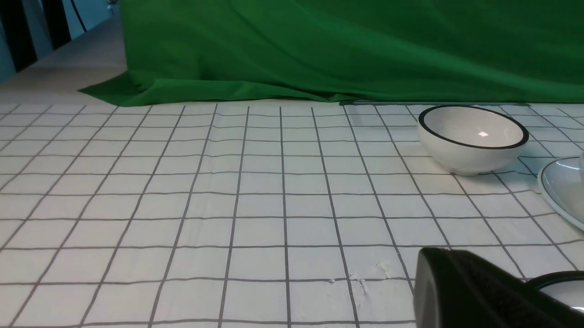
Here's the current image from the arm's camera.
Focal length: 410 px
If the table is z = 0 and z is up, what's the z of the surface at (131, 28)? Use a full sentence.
Relative to the table, the height of the surface at (131, 28) is 9.6 cm.
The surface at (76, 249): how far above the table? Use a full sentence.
Measured up from the table, the surface at (76, 249) is at 0.0 cm.
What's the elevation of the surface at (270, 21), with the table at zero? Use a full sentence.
Relative to the table, the height of the surface at (270, 21) is 11.0 cm.
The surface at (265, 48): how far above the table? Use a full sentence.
Relative to the table, the height of the surface at (265, 48) is 7.2 cm.
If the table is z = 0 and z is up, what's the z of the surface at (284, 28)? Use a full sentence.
Measured up from the table, the surface at (284, 28) is at 10.2 cm.
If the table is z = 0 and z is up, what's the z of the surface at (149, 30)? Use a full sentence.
Relative to the table, the height of the surface at (149, 30) is 9.4 cm.
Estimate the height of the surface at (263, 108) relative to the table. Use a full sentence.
Measured up from the table, the surface at (263, 108) is at 0.0 cm.
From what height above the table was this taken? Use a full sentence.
The camera is 24.0 cm above the table.
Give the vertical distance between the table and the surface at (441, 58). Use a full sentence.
Measured up from the table, the surface at (441, 58) is at 6.5 cm.
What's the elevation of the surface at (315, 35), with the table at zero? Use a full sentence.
Relative to the table, the height of the surface at (315, 35) is 9.4 cm.
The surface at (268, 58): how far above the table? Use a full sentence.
The surface at (268, 58) is 5.9 cm above the table.
